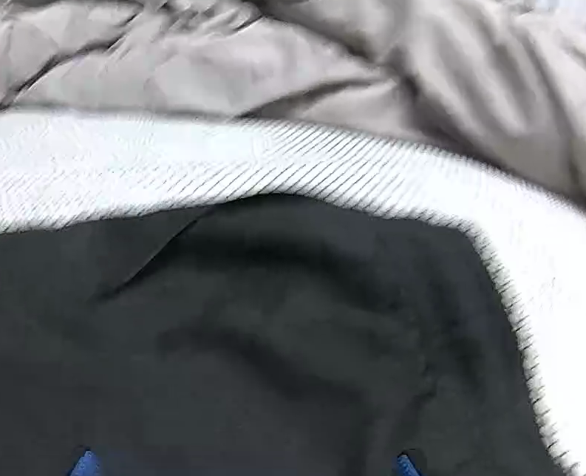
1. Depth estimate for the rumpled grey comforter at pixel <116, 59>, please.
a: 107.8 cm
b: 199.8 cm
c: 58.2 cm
c
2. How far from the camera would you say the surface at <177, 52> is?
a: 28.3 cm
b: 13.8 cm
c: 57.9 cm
c
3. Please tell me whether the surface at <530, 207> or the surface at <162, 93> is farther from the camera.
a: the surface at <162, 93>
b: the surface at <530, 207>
a
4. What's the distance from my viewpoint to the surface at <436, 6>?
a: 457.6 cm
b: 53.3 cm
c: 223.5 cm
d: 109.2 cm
b
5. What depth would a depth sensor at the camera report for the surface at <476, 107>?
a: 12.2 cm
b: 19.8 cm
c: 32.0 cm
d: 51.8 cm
d
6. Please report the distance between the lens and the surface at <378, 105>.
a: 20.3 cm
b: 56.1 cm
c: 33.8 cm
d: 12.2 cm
b
